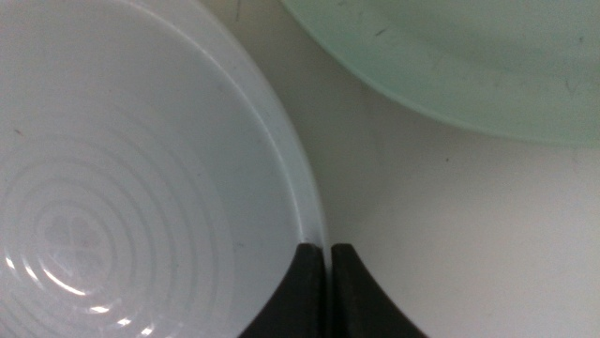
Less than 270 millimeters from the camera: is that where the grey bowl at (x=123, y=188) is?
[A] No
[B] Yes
[B]
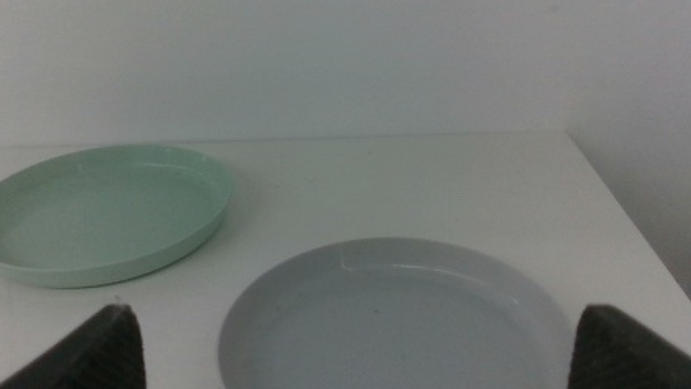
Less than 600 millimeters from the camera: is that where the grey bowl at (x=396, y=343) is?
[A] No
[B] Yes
[B]
